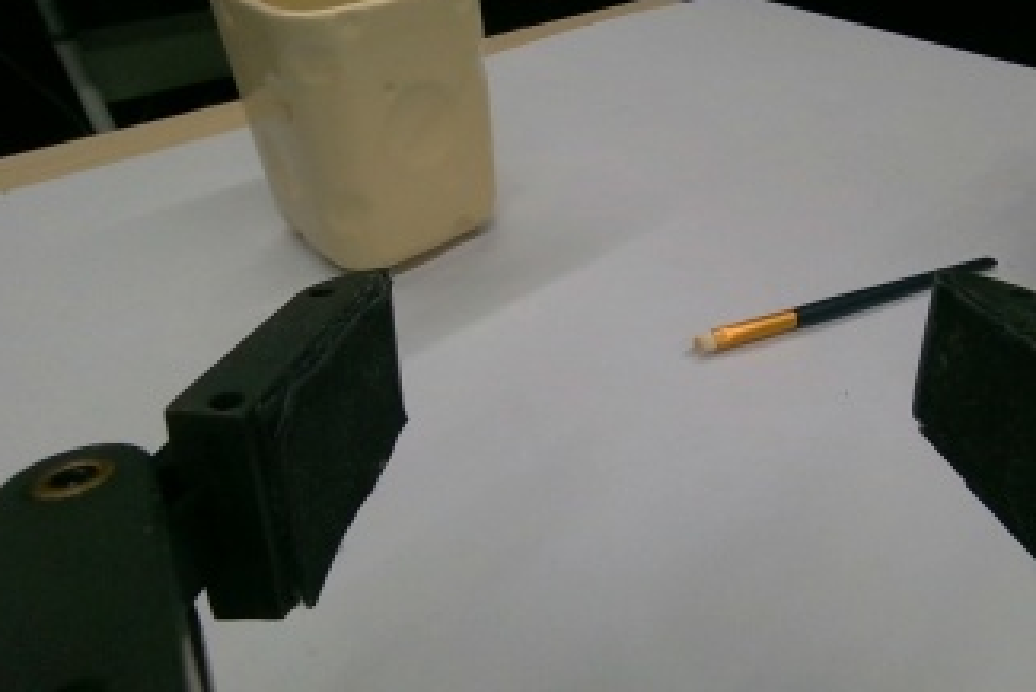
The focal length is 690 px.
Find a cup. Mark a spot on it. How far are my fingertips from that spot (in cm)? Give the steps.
Where the fingertips would meet: at (676, 321), depth ≈ 11.2 cm
Cup: at (349, 27), depth ≈ 23.0 cm
Ahead = object depth - fingertip depth = 23.0 - 11.2 = 11.8 cm
Right of the fingertips ≈ -9.8 cm
Down from the fingertips ≈ -9.6 cm
Straight-line distance = √(ahead² + right² + down²) = √(11.8² + (-9.8)² + (-9.6)²) = 18.1 cm
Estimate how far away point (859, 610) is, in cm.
18.2
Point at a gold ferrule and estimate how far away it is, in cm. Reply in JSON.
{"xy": [776, 323], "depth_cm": 26.5}
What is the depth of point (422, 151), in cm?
27.2
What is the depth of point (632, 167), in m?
0.381
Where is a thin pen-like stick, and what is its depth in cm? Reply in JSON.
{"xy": [734, 333], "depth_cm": 25.9}
